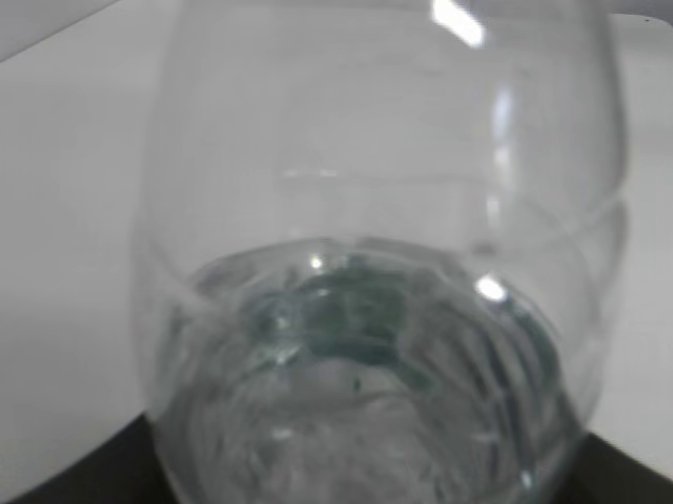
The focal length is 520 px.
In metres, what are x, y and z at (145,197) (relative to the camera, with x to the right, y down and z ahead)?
(-0.105, -0.020, 0.284)

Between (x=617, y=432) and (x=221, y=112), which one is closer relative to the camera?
(x=617, y=432)

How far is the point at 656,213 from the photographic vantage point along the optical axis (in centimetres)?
27.7

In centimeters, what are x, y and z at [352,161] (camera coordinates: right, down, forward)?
(1.0, -4.6, 31.9)

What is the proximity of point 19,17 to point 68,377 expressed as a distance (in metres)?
0.402

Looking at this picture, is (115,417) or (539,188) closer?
(115,417)

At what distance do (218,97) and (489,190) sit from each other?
20.5 cm

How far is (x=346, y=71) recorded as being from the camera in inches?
16.31

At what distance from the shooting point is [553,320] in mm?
217

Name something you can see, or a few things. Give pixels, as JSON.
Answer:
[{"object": "bottle", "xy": [379, 264]}]

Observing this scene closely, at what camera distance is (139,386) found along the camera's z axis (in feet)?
0.618

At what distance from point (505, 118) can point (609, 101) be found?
88 millimetres

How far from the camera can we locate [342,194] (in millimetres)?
288

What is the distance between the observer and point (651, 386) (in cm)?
19.1

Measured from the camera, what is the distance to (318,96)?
38.4 cm

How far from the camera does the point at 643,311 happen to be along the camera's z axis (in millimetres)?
221

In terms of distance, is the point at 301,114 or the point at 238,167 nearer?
the point at 238,167

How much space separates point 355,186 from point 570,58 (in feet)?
0.901
